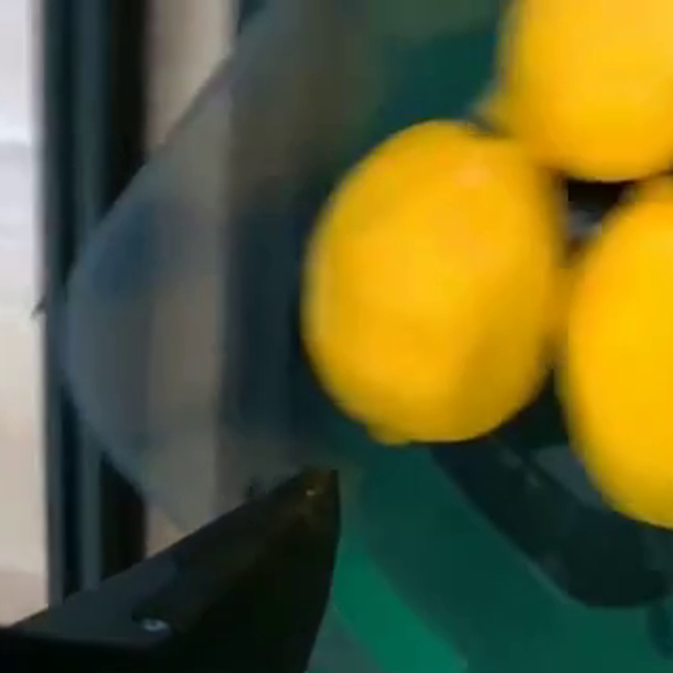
- Compute the lateral displacement of the topmost yellow-orange fruit at pixel [636, 76] from the center of the fingertips.
- Right 1 inch
- After a 0.71 inches push forward along its pointing axis, is the end effector still shy of the topmost yellow-orange fruit at pixel [636, 76]? Write 1 for yes and 0 for no.
- 1
- Tell me the distance from the viewpoint to the yellow round fruit at pixel [437, 250].
- Approximately 5 inches
- Up or down, in the image from the gripper's camera, to point the fingers at the topmost yellow-orange fruit at pixel [636, 76]?
- Up
